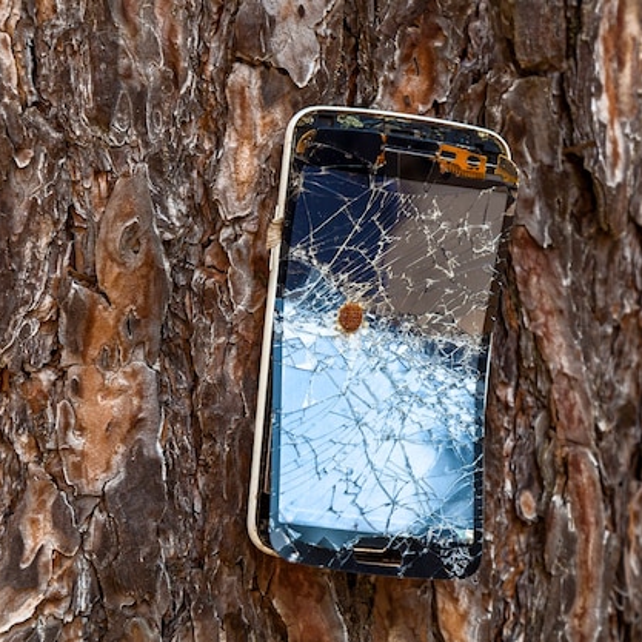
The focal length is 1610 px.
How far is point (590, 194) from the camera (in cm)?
54.8
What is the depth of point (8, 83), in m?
0.484
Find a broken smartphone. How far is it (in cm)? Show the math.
Position in the image: (377, 342)
Edges: (359, 568), (396, 116)
Size in pixels = √((396 - 359)² + (568 - 116)²) = 454 px
True size ≈ 14.1 cm
Distance = focal length × true size / size in pixels = 1610 × 14.1 / 454 = 50.0 cm
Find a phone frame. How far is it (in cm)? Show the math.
Position in the image: (260, 447)
Edges: (353, 110), (353, 571)
Size in pixels = 571 - 110 = 461 px
True size ≈ 14.1 cm
Distance = focal length × true size / size in pixels = 1610 × 14.1 / 461 = 49.2 cm
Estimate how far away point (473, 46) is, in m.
0.523
